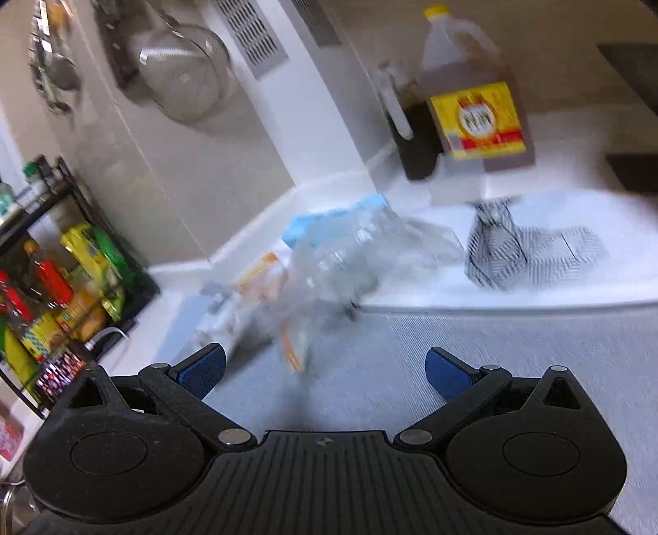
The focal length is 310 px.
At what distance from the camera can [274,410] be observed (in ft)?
0.658

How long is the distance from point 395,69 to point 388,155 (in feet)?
0.495

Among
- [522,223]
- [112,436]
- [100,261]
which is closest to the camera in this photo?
[112,436]

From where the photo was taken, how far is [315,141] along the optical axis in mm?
463

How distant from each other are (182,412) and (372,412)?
130 millimetres

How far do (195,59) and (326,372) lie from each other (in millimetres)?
425

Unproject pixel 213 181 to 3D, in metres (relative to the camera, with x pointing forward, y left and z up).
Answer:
(0.417, 0.172, 0.143)

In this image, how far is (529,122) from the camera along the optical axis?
0.373 metres

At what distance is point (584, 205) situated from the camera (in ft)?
0.626

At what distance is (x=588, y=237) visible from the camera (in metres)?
0.171

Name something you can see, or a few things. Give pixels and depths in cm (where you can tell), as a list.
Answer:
- patterned paper scrap (531, 255): 19.8 cm
- oil jug (477, 103): 32.4 cm
- blue packet (329, 218)

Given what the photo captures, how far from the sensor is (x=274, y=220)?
1.610 ft

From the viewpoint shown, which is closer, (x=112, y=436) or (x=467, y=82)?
(x=112, y=436)

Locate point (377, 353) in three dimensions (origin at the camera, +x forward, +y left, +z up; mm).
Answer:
(208, -33, -52)

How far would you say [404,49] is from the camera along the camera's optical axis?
404mm

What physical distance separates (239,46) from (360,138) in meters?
0.262

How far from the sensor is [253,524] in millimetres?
34

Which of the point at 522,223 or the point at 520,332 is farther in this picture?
the point at 522,223
